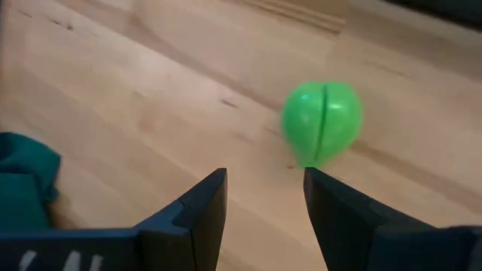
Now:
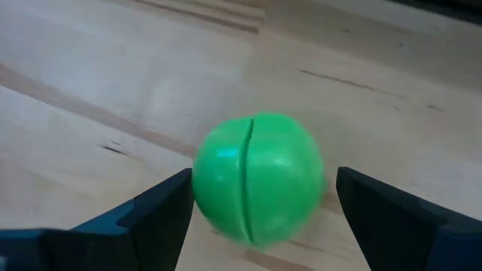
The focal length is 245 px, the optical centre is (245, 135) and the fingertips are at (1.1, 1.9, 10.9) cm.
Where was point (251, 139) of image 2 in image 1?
[328, 94]
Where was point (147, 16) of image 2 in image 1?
[262, 16]
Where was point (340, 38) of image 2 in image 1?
[398, 42]
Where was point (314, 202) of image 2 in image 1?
[347, 143]
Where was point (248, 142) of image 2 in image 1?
[327, 95]
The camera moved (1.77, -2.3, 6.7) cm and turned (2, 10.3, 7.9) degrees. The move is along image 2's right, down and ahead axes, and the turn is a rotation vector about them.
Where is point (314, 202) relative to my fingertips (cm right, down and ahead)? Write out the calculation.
In image 1: (347, 143)
Lens distortion: small
Corrected for the turn = (347, 143) rotated by (-2, -10.3, -7.9) degrees = (299, 140)
Shift in y = 140 - 202 = -62 px
Pixels from centre = 140 - 135 = 5 px
Depth = (focal length × move down - pixels from centre × move ahead) / shift = (245 × (-2.3) - 5 × 6.7) / (-62) = (-563.5 - 33.5) / (-62) = -597 / (-62) = 9.6 cm
Right of the camera = (x - centre x) × depth / focal length = (314 - 245) × 9.6 / 245 = 2.7 cm
Down from the camera = (y - centre y) × depth / focal length = (202 - 135) × 9.6 / 245 = 2.6 cm
From the fingertips = (right, down, depth) - fingertips = (2.7, 2.6, 9.6) - (1.1, 1.9, 10.9) = (1.6, 0.7, -1.3) cm
If I closed now, would that point be between the fingertips? yes
